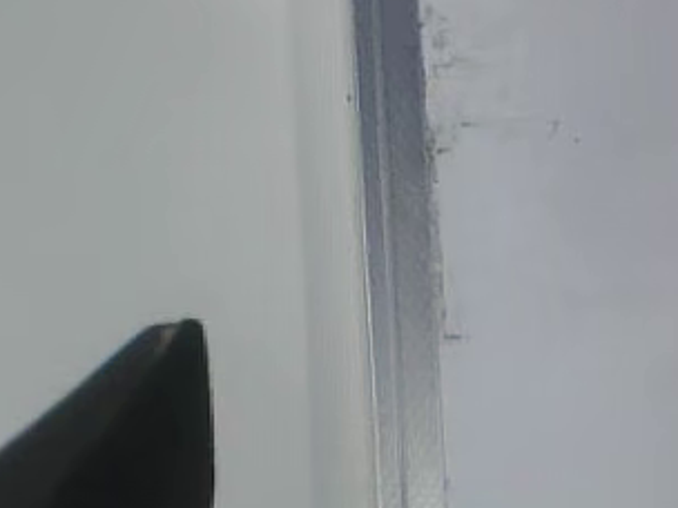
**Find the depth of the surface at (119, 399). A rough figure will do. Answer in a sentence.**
It's 4 inches away.

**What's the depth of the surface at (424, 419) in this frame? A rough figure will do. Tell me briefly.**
Maybe 11 inches.

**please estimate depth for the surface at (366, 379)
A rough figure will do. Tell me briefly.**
Roughly 11 inches.

